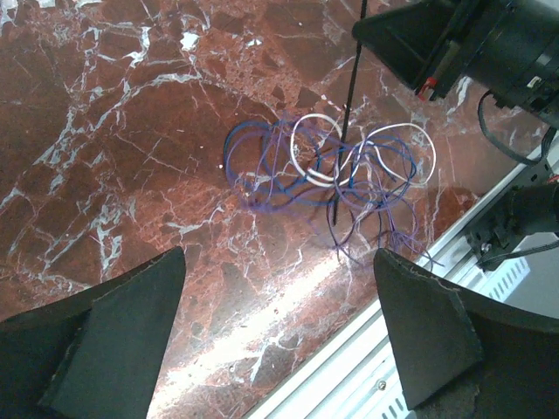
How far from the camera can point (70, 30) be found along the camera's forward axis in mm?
283

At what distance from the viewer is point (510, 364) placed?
61mm

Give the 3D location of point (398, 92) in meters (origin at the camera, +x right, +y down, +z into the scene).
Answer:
(0.143, -0.143, 0.412)

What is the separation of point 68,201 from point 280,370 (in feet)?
0.79

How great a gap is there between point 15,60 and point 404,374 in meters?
0.34

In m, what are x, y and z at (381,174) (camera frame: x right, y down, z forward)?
(0.116, -0.042, 0.392)

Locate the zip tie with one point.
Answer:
(349, 106)

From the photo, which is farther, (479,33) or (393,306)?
(479,33)

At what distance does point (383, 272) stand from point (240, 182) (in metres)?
0.21

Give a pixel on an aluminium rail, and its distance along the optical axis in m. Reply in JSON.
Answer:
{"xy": [349, 367], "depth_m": 0.356}

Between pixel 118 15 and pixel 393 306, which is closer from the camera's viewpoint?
pixel 393 306

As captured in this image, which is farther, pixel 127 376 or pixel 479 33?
pixel 479 33

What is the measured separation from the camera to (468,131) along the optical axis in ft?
1.48

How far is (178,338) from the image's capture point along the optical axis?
0.30 metres

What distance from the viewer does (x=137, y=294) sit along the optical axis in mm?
100

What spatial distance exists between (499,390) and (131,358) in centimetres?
9.0

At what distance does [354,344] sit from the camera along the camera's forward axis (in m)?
0.36

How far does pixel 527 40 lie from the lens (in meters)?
0.21

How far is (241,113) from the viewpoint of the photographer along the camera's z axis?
33.5cm
